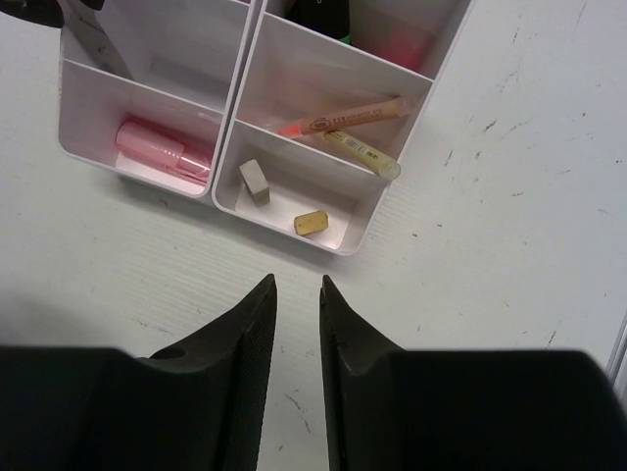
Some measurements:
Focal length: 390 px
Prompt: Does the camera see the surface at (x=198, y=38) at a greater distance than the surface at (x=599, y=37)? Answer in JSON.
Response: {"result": false}

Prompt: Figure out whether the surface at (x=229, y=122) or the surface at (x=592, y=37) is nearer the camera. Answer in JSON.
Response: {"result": "surface at (x=229, y=122)"}

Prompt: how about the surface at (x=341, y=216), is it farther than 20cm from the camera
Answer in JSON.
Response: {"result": true}

